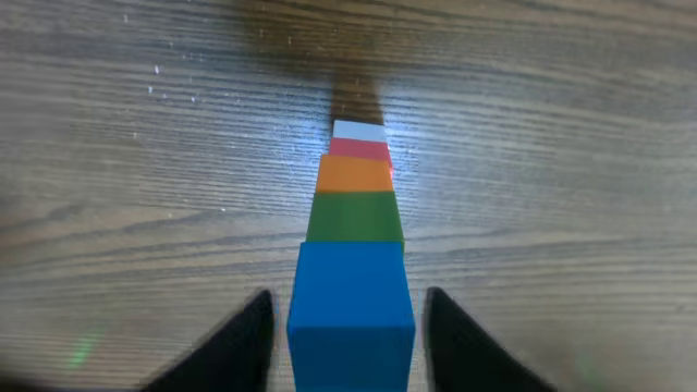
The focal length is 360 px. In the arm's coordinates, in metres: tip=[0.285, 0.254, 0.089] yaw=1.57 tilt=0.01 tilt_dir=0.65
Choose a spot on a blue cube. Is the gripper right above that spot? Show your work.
Blue cube: at (374, 350)
Spot straight below the gripper: (350, 162)
Error right in the image ≈ 0.005 m
Error up in the image ≈ 0.014 m, after correcting for the viewing angle (in raw pixels, the point is below the landing spot)
Image right, in the arm's axes = (cos(yaw), sin(yaw)) = (cos(1.57), sin(1.57)) = (0.001, 1.000)
Image up, in the arm's axes = (-sin(yaw), cos(yaw)) = (-1.000, 0.001)
Move = error right * image right + error up * image up = 0.005 * (0.001, 1.000) + 0.014 * (-1.000, 0.001) = (-0.014, 0.005) m
New position = tip + move = (0.285, 0.254) + (-0.014, 0.005) = (0.271, 0.259) m
Distance to move = sqrt((-0.014)^2 + 0.005^2) = 0.015 m
Lined up (within 0.02 m)? 0.015 < 0.02, so yes
